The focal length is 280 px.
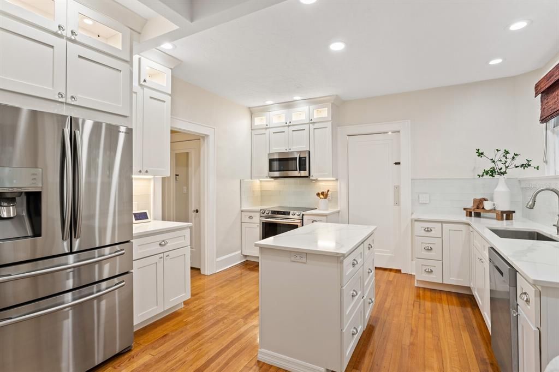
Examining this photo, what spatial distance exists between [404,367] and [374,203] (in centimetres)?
273

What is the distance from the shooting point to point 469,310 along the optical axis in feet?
9.63

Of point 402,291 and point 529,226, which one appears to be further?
point 402,291

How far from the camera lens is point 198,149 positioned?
4273mm

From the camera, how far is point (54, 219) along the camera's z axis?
5.86 feet

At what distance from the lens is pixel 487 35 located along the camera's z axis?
2568 millimetres

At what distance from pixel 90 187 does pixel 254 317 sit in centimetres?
188

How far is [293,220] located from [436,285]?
2084 millimetres

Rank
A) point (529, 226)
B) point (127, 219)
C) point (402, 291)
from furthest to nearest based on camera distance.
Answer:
point (402, 291)
point (529, 226)
point (127, 219)

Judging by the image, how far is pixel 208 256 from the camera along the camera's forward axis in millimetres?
4102

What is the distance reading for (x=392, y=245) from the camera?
436cm

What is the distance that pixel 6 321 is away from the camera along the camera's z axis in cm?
156

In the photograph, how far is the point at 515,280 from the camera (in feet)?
5.14

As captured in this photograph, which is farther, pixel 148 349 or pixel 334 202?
pixel 334 202

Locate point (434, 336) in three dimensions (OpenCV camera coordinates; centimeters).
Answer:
(134, 131, 242)

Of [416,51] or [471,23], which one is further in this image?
[416,51]

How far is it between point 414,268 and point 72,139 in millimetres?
4358

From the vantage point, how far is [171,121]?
3.44 m

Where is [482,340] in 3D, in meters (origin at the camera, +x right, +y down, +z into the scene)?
(1.71, 1.30, 2.34)

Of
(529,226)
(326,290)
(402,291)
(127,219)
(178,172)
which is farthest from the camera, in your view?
(178,172)

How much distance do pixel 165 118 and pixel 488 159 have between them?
4.14m

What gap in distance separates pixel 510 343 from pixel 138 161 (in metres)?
3.19

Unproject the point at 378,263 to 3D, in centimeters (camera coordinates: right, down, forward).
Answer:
(158, 124, 446)
